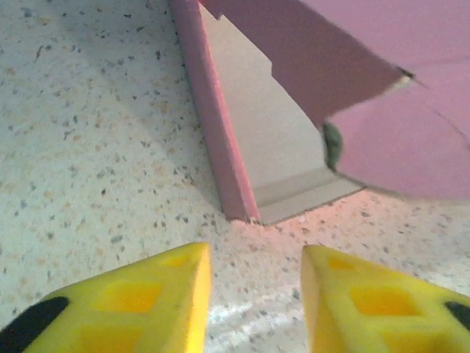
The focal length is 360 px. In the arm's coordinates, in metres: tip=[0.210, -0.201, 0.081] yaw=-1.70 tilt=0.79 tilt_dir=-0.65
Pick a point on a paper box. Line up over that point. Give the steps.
Paper box: at (398, 39)
Going straight down, the gripper lands at: (183, 238)
Gap right in the image ≈ 0.019 m
Gap up in the image ≈ 0.051 m
Image right, in the arm's axes = (cos(yaw), sin(yaw)) = (cos(-1.70), sin(-1.70)) = (-0.129, -0.992)
Image up, in the arm's axes = (-sin(yaw), cos(yaw)) = (0.992, -0.129)
Move = gap right · image right + gap up · image up = 0.019 · (-0.129, -0.992) + 0.051 · (0.992, -0.129) = (0.048, -0.025) m
Target = tip + move = (0.210, -0.201) + (0.048, -0.025) = (0.258, -0.226) m
Distance to move = √(0.048² + (-0.025)²) = 0.054 m
Lined up already (within 0.02 m)? 0.054 ≥ 0.02, so no
